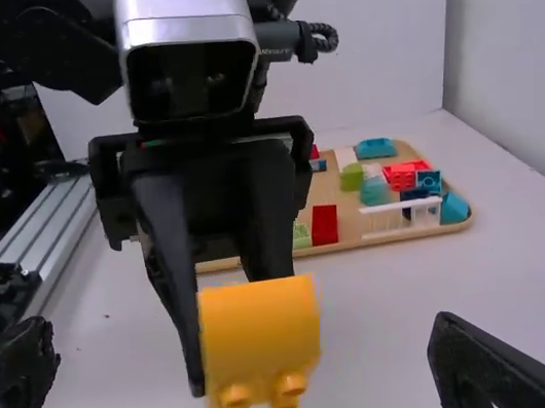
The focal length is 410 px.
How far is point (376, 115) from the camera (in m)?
0.80
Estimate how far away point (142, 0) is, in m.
0.12
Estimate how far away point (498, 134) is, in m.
0.66
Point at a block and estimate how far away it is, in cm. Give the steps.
Location: (260, 334)
Endpoints: (201, 357), (319, 342)
Apparent span = sqrt((319 - 201)^2 + (357 - 342)^2) = 119 px
Physical span: about 3.2 cm
Depth = focal length * physical span / apparent span = 410 * 3.2 / 119 = 11.0 cm
